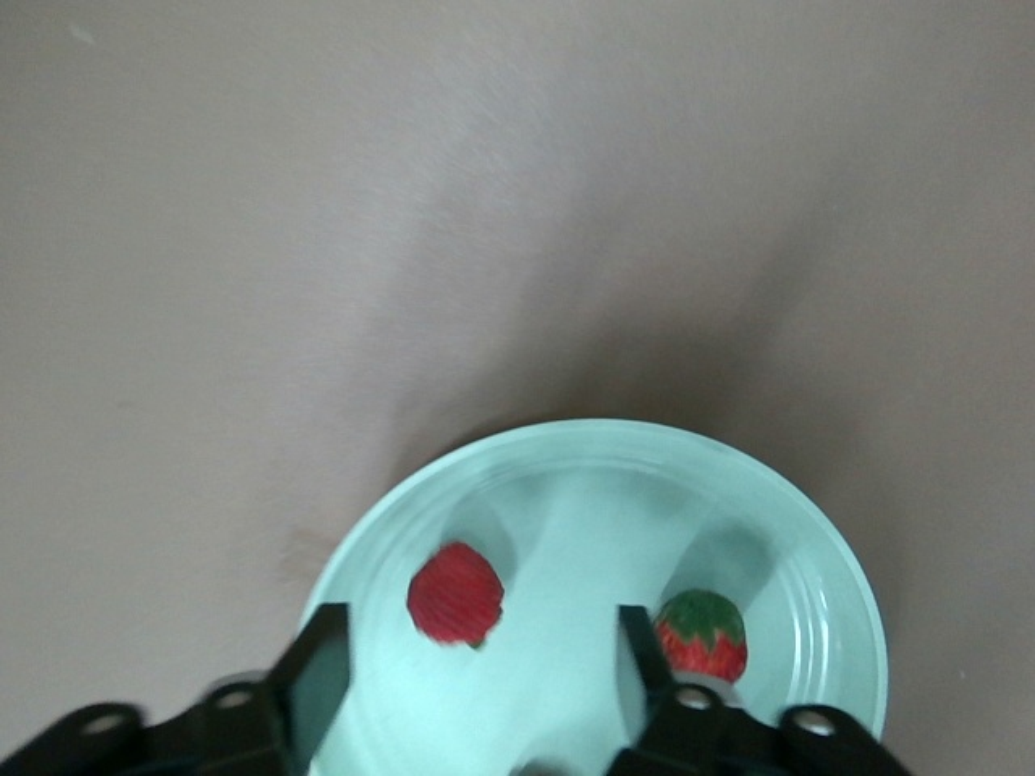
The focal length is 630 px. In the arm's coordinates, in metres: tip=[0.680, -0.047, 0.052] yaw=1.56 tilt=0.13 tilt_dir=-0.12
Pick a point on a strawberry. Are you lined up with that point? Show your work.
Strawberry: at (455, 597)
Where the gripper would land: (495, 539)
Gap right in the image ≈ -0.012 m
Gap up in the image ≈ -0.009 m
Image right, in the arm's axes = (cos(yaw), sin(yaw)) = (cos(1.56), sin(1.56)) = (0.011, 1.000)
Image up, in the arm's axes = (-sin(yaw), cos(yaw)) = (-1.000, 0.011)
Move = gap right × image right + gap up × image up = -0.012 × (0.011, 1.000) + (-0.009) × (-1.000, 0.011) = (0.009, -0.012) m
New position = tip + move = (0.680, -0.047) + (0.009, -0.012) = (0.689, -0.059) m
Distance to move = √(0.009² + (-0.012)²) = 0.015 m
Lined up (within 0.02 m)? 0.015 < 0.02, so yes
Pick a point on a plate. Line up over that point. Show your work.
Plate: at (594, 516)
Where the gripper would land: (495, 539)
Gap right in the image ≈ 0.034 m
Gap up in the image ≈ 0.008 m
Image right, in the arm's axes = (cos(yaw), sin(yaw)) = (cos(1.56), sin(1.56)) = (0.011, 1.000)
Image up, in the arm's axes = (-sin(yaw), cos(yaw)) = (-1.000, 0.011)
Move = gap right × image right + gap up × image up = 0.034 × (0.011, 1.000) + 0.008 × (-1.000, 0.011) = (-0.008, 0.034) m
New position = tip + move = (0.680, -0.047) + (-0.008, 0.034) = (0.672, -0.013) m
Distance to move = √((-0.008)² + 0.034²) = 0.035 m
Lined up before the move (within 0.02 m)? 0.035 ≥ 0.02, so no
